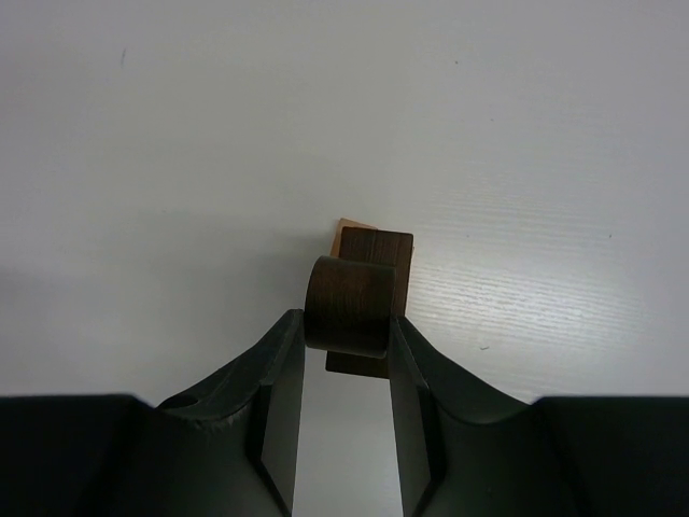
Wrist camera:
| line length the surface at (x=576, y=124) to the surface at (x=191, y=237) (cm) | 26.5 |
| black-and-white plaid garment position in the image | Black-and-white plaid garment not found |
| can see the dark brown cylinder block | True |
